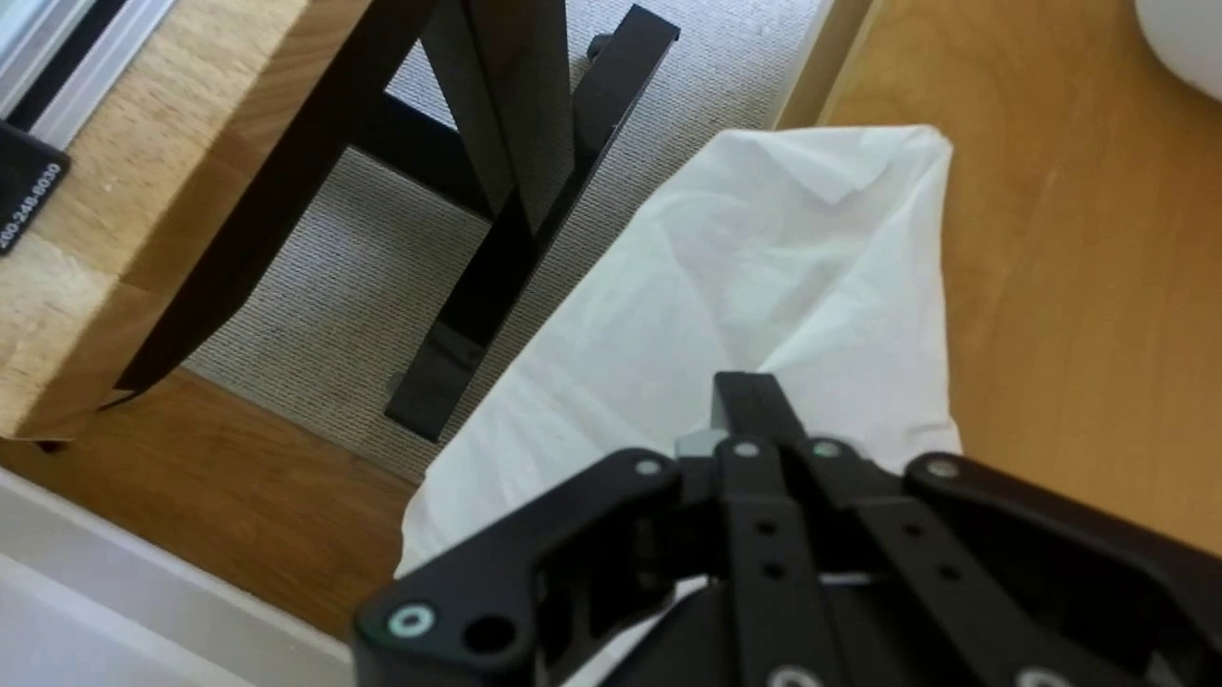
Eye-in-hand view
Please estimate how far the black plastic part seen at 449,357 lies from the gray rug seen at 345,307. 185 mm
